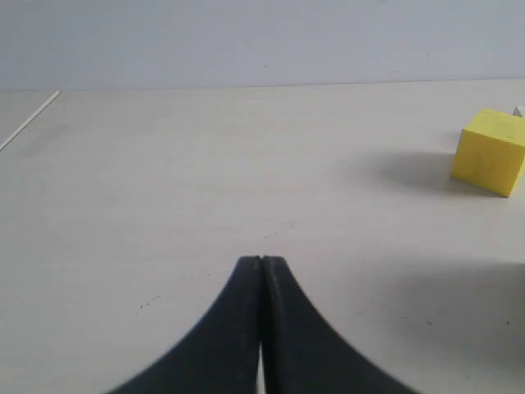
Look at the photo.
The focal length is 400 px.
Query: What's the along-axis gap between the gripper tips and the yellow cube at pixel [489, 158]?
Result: 11.1 inches forward.
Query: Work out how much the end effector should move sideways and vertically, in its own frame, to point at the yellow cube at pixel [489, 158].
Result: The gripper should go 8.8 inches right and 2.0 inches down.
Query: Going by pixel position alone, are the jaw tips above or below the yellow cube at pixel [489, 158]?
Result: The jaw tips appear below the yellow cube at pixel [489, 158] in the photo.
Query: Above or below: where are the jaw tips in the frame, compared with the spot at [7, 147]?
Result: The jaw tips appear below the spot at [7, 147] in the frame.
